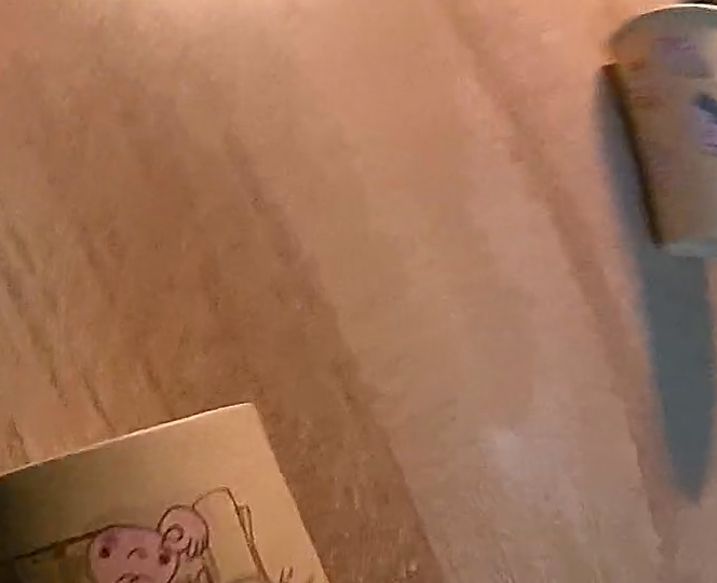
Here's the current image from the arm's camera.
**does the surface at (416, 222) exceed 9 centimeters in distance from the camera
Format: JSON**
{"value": true}

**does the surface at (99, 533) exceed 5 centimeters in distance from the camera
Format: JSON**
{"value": true}

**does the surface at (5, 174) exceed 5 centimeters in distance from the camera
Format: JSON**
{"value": true}

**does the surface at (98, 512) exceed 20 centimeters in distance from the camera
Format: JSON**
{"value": false}

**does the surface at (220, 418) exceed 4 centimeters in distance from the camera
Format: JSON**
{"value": true}

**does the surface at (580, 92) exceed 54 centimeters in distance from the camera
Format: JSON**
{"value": false}

